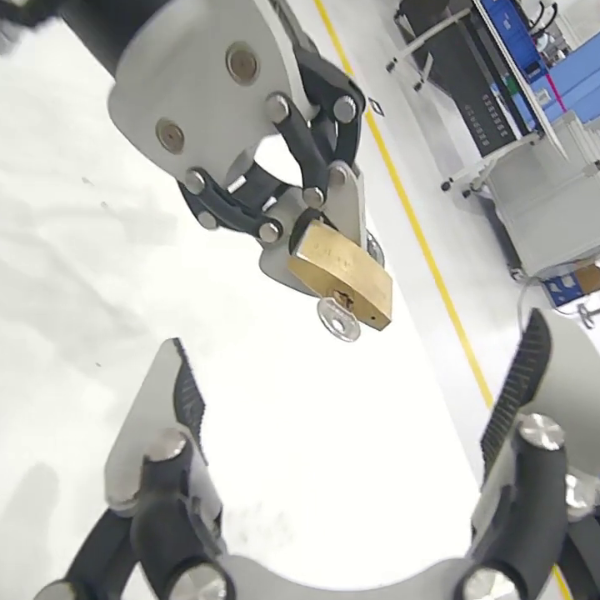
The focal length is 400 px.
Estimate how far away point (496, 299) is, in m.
2.662
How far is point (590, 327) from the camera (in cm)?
429.4
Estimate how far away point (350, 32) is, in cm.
274.6
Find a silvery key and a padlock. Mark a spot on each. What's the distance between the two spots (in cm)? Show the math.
Silvery key: at (338, 317), depth ~ 17.3 cm
Padlock: at (342, 277), depth ~ 16.0 cm
Offset in the image plane ~ 1.6 cm
Depth offset = 17.3 - 16.0 = 1.3 cm
Total distance = sqrt(offset in the image plane**2 + depth offset**2) = sqrt(1.6**2 + 1.3**2) = 2.1 cm
